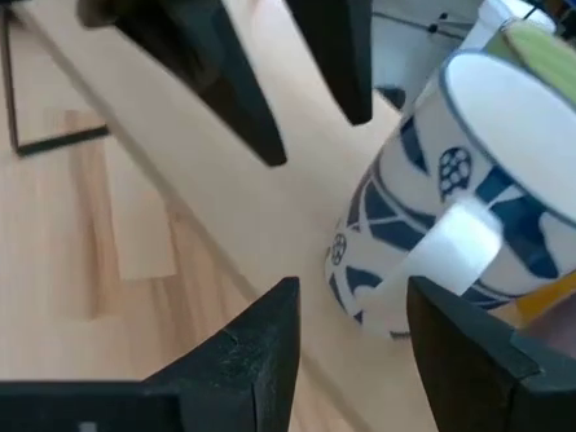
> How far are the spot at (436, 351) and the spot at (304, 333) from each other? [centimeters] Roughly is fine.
11
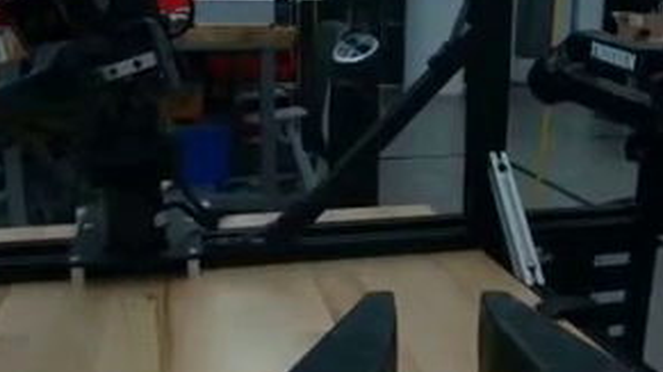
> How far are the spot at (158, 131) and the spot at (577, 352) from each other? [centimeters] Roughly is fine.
64
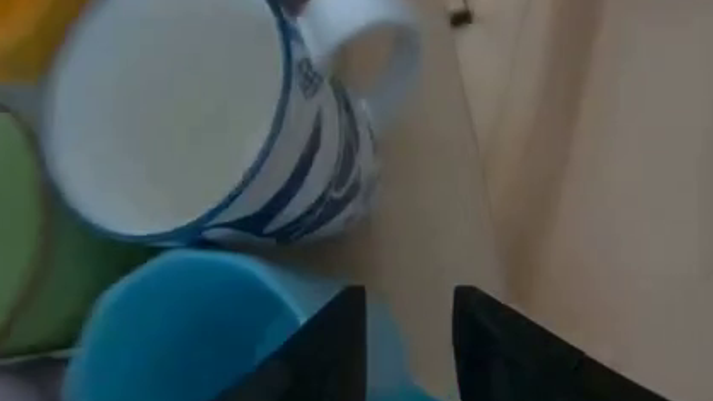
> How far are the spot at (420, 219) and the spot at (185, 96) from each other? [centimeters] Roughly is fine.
11
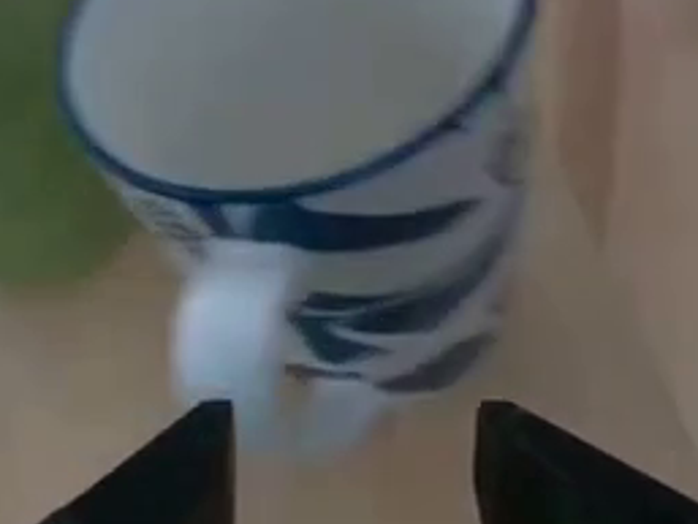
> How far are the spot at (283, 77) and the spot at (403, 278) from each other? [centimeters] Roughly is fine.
6
